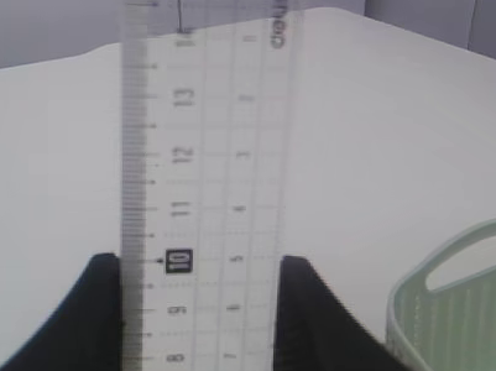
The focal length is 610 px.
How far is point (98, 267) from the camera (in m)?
0.11
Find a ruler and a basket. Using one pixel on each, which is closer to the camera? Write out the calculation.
Ruler: pixel (207, 74), depth ~ 10.5 cm
Basket: pixel (492, 336), depth ~ 30.0 cm
Depths: 10.5 < 30.0
Closer to the camera: ruler
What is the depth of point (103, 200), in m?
0.49
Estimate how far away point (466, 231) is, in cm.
27.3
